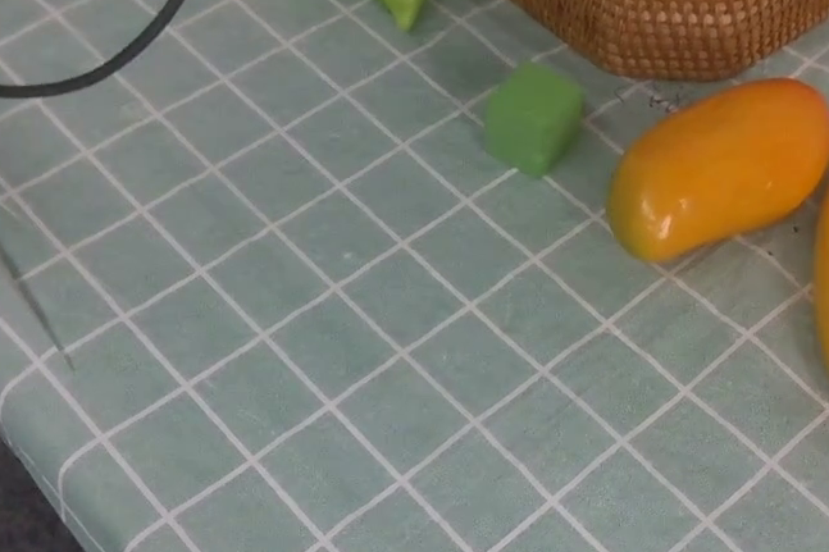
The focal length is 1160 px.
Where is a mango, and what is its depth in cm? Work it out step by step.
Location: (720, 169)
Edge pixels: (697, 103), (741, 232)
Size in the image = √((741 - 697)² + (232 - 103)²) = 136 px
Physical size ≈ 6.2 cm
Distance from the camera = focal length · physical size / size in the image = 1160 · 6.2 / 136 = 52.9 cm
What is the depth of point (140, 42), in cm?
60.4
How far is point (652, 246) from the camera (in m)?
0.52
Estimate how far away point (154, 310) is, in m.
0.52
